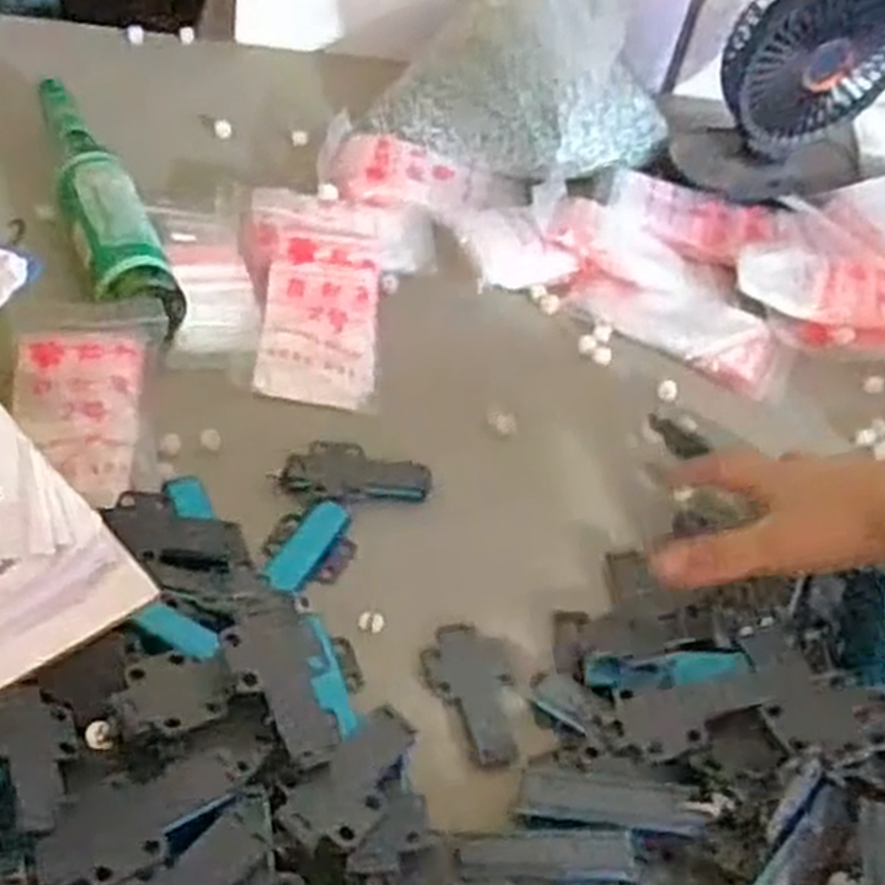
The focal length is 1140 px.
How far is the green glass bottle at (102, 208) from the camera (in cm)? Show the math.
Opposite edges: (60, 82), (169, 339)
True size ≈ 17.3 cm
Size in the image = √((169 - 60)² + (339 - 82)²) = 279 px
Distance = focal length × true size / size in the image = 1140 × 17.3 / 279 = 70.7 cm
